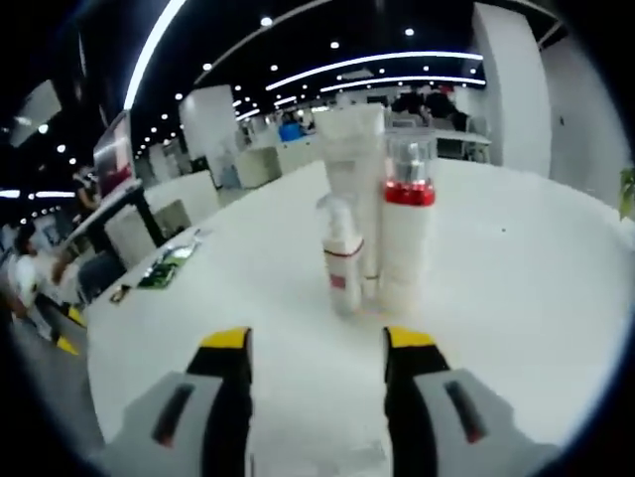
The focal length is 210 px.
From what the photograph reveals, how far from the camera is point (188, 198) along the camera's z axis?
1649 mm

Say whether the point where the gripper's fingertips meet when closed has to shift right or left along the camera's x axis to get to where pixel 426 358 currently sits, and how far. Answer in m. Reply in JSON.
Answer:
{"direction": "right", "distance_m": 0.036}

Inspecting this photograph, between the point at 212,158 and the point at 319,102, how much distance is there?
11.229 ft

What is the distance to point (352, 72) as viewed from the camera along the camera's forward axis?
174.00 inches

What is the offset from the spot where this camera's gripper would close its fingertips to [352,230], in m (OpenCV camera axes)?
(0.015, -0.061, 0.027)

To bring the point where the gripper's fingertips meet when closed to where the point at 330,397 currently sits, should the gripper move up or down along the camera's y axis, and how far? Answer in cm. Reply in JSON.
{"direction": "down", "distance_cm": 7.2}

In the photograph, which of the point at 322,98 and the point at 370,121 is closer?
the point at 370,121

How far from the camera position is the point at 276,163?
12.374 feet

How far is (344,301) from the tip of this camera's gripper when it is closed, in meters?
0.06

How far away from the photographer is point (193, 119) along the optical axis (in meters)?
3.35

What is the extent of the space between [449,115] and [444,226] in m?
3.21

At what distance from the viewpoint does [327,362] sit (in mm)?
158

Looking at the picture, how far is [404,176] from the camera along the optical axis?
5.02 inches

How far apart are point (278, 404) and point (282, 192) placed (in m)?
0.55

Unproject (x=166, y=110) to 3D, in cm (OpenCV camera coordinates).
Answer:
(-374.1, -311.2, 338.1)

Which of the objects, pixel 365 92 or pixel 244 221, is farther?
pixel 365 92

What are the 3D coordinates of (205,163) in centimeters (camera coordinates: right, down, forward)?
(-244.7, -160.7, 387.9)

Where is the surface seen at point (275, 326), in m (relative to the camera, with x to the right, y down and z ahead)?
(-0.045, 0.094, 0.202)

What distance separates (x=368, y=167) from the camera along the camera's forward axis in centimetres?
14.3

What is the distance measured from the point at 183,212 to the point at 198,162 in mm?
3059

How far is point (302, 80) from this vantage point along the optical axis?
15.222ft

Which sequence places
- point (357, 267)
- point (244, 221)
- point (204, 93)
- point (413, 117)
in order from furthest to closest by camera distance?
point (204, 93) > point (413, 117) > point (244, 221) > point (357, 267)

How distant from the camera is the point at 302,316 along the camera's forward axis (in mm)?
209

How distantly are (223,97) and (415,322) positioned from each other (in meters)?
5.23

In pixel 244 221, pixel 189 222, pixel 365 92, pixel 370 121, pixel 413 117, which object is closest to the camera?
pixel 370 121

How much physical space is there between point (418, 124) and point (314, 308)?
332.3 cm

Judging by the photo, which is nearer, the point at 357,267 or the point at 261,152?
the point at 357,267
